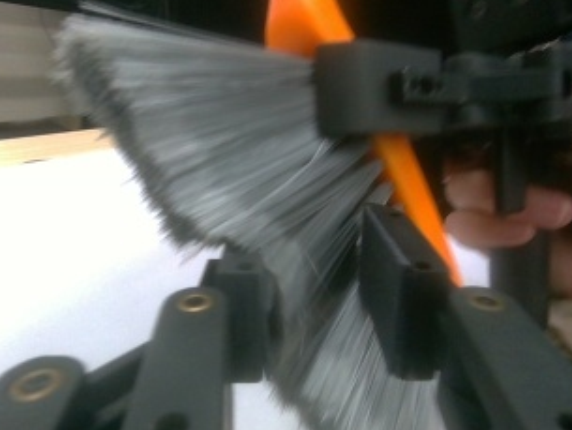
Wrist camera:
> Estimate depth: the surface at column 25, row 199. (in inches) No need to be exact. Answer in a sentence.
Measured from the camera, the surface at column 25, row 199 is 13 inches away.
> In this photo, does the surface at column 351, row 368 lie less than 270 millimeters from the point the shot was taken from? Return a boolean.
true
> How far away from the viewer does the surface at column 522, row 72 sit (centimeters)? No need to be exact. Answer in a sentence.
The distance from the camera to the surface at column 522, row 72 is 11 centimeters.
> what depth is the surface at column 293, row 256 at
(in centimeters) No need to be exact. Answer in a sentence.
The surface at column 293, row 256 is at a depth of 11 centimeters.
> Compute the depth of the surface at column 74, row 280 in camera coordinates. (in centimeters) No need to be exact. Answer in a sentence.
Along the camera's viewing axis, the surface at column 74, row 280 is 26 centimeters out.
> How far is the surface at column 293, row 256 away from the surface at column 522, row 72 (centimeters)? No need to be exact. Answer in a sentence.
The distance of the surface at column 293, row 256 from the surface at column 522, row 72 is about 8 centimeters.
